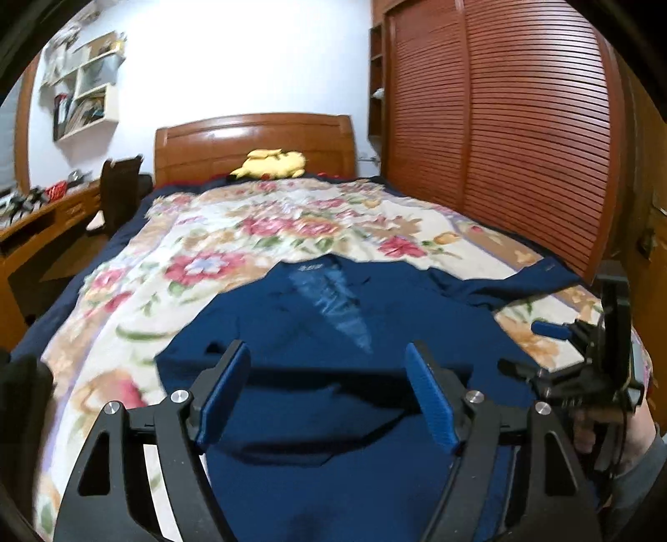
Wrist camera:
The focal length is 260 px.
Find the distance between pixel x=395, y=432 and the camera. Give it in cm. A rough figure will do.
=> 22 cm
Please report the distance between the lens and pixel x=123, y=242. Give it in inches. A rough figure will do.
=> 28 in
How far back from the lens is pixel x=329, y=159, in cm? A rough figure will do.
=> 168 cm
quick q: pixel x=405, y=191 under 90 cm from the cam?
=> No
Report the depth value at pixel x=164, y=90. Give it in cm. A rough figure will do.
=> 113 cm
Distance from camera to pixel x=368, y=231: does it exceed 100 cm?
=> No
